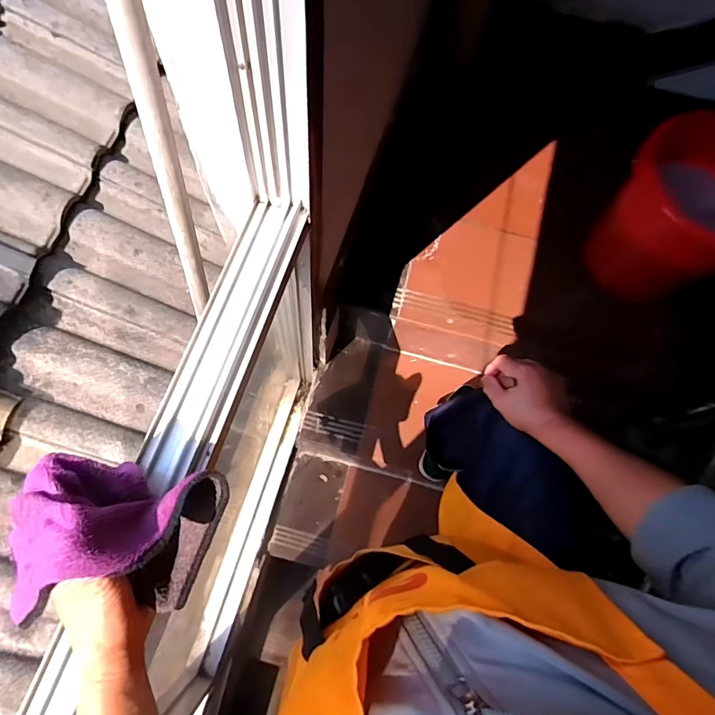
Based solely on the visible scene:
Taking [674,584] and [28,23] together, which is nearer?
[674,584]

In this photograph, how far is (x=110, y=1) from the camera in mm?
406

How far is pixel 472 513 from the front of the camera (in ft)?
1.988

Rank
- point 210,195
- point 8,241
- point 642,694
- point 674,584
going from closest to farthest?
point 642,694, point 674,584, point 210,195, point 8,241

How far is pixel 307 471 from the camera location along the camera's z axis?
3.893 feet

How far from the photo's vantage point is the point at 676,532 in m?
0.381

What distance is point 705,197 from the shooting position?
39.76 inches

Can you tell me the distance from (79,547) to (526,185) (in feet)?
3.872

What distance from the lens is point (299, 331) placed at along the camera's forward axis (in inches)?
36.08

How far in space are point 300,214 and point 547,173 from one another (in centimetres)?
84.8

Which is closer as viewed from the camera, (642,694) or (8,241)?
(642,694)

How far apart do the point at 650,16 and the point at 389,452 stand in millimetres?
1319

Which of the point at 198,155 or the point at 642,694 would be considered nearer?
the point at 642,694

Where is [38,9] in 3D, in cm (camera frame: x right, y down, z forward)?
(-75.8, -82.1, 102.7)

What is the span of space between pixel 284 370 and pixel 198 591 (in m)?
0.591

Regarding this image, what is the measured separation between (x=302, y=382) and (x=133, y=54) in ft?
2.818

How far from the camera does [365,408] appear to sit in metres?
1.105

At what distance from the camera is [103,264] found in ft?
3.253

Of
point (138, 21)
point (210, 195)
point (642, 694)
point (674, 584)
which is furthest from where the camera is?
point (210, 195)

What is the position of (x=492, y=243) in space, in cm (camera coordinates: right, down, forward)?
(31.8, -27.0, 107.5)

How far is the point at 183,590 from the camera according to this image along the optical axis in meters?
0.352

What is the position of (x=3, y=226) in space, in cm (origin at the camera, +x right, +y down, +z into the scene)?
(-76.9, -28.0, 91.9)

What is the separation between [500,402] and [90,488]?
0.487 meters
